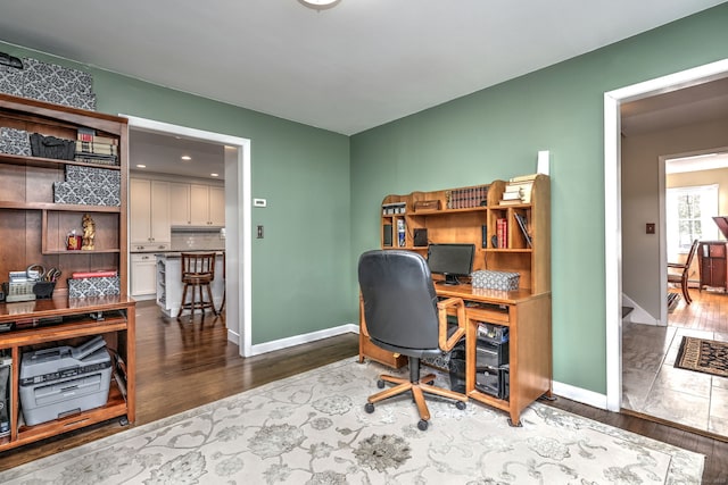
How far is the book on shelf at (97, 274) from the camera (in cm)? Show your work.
Endpoints: (71, 275), (117, 273)
Real size ≈ 33.8 cm
Size in the image = √((117 - 71)² + (275 - 273)²) = 46 px
Focal length ≈ 340 px
Distance from the camera = focal length × real size / size in the image = 340 × 33.8 / 46 = 249.8 cm
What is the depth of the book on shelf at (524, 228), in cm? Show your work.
Endpoints: (516, 212), (530, 247)
Real size ≈ 28.5 cm
Size in the image = √((530 - 516)² + (247 - 212)²) = 38 px
Distance from the camera = focal length × real size / size in the image = 340 × 28.5 / 38 = 255.0 cm
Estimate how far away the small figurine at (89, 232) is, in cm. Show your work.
Endpoints: (89, 214), (88, 250)
Real size ≈ 26.7 cm
Size in the image = √((89 - 88)² + (250 - 214)²) = 36 px
Distance from the camera = focal length × real size / size in the image = 340 × 26.7 / 36 = 252.2 cm
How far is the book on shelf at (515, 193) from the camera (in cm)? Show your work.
Endpoints: (503, 192), (531, 192)
Real size ≈ 20.7 cm
Size in the image = 531 - 503 = 28 px
Distance from the camera = focal length × real size / size in the image = 340 × 20.7 / 28 = 251.4 cm
